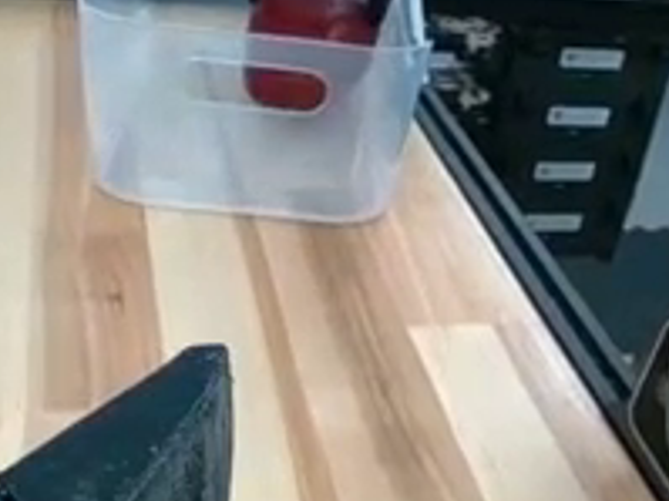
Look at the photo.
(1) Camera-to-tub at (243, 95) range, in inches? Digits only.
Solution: 16.6
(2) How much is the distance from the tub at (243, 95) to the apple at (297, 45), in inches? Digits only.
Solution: 1.2
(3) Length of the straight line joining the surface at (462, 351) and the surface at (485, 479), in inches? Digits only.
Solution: 2.6
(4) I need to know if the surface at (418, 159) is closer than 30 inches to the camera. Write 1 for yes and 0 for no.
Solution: 1
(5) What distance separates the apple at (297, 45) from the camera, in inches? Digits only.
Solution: 16.2
